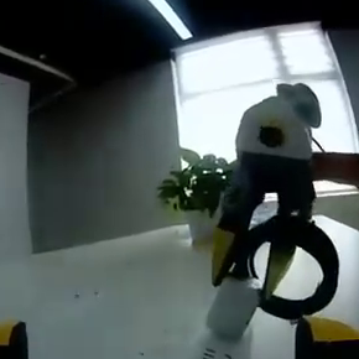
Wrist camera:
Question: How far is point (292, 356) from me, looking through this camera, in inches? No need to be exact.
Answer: around 7in

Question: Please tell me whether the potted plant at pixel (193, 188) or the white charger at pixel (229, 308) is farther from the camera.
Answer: the potted plant

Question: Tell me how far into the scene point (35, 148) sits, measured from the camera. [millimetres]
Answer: around 3110mm

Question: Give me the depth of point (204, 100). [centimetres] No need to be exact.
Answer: around 248cm

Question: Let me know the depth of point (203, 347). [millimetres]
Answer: around 174mm

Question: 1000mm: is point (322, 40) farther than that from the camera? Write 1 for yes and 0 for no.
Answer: 1

